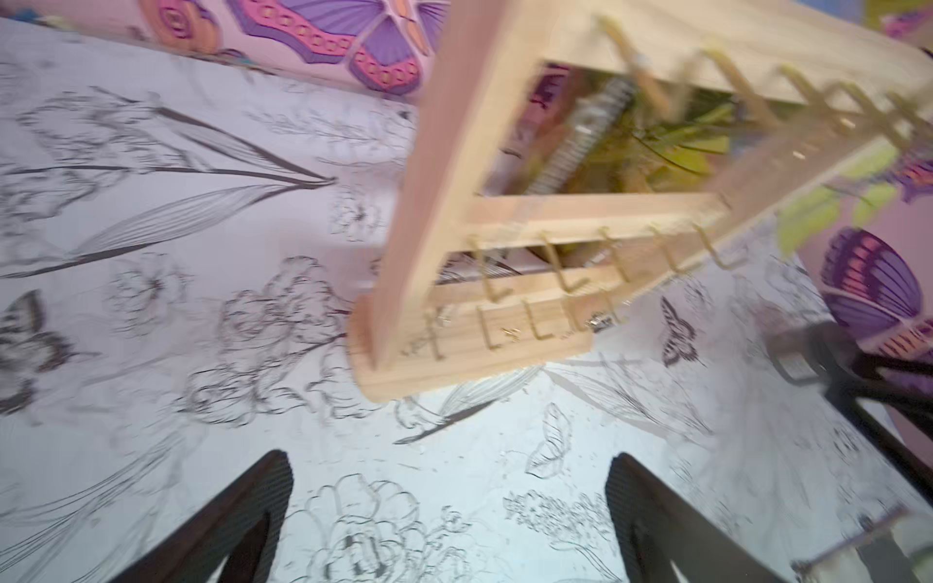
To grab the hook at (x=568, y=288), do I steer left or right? right
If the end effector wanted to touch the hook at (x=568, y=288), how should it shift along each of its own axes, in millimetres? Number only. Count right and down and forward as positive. (94, 31, 169)
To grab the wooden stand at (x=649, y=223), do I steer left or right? right
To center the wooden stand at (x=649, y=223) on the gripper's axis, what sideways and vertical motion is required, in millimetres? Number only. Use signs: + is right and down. (114, -33)
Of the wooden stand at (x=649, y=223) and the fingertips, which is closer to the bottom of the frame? the fingertips
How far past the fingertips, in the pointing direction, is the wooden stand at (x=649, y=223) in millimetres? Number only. 120
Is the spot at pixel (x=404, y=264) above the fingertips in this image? yes
